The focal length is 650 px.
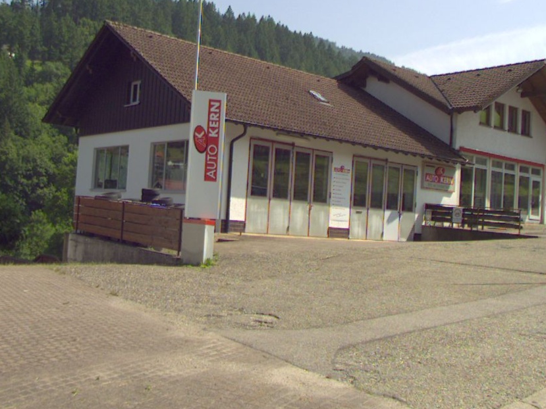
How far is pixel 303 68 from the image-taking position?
3148 centimetres

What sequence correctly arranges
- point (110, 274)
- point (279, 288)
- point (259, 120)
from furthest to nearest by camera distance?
point (259, 120) → point (110, 274) → point (279, 288)

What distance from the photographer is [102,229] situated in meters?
16.2

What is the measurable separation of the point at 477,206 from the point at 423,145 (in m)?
5.00

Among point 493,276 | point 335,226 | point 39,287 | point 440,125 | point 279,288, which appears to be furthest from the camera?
point 440,125

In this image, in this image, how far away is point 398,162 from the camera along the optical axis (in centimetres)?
2705

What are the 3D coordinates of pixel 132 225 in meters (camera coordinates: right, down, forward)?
(-3.34, 0.49, 15.20)

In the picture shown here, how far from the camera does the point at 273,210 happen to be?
2238 cm

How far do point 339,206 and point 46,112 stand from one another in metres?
13.1

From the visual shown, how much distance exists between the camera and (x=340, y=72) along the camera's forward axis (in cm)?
3329

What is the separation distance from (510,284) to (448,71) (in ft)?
82.9

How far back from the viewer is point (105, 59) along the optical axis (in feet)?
85.0

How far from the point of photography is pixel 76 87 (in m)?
26.7

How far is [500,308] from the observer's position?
9.29 meters

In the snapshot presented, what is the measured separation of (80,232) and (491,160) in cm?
2123

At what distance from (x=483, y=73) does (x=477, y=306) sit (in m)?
25.5

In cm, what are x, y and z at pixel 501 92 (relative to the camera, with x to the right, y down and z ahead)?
(932, -452, 2897)

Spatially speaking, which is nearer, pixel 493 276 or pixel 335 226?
pixel 493 276

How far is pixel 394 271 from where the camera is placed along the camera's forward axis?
12.9 meters

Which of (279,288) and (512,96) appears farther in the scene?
(512,96)

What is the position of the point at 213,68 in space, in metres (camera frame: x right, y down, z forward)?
(-2.28, -4.96, 24.53)

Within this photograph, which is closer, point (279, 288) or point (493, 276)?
point (279, 288)

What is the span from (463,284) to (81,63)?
62.1ft
